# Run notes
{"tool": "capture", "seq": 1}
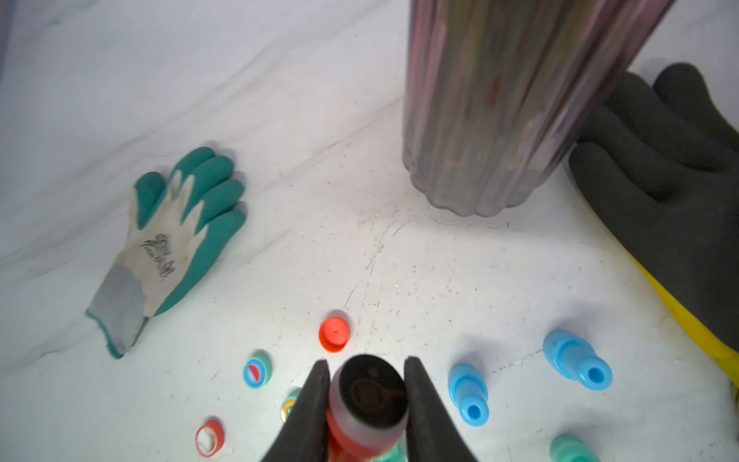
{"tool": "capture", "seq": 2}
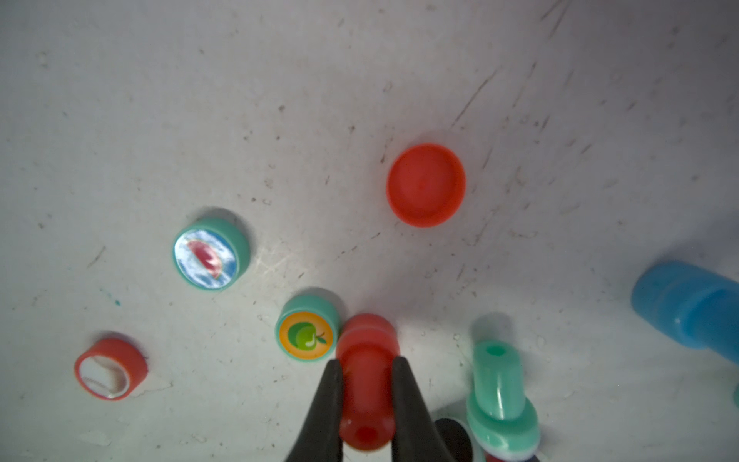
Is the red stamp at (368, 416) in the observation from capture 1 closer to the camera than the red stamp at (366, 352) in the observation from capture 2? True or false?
true
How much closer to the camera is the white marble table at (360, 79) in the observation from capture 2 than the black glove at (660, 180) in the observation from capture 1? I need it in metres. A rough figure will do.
0.08m
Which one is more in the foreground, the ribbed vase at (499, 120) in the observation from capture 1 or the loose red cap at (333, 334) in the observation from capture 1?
the ribbed vase
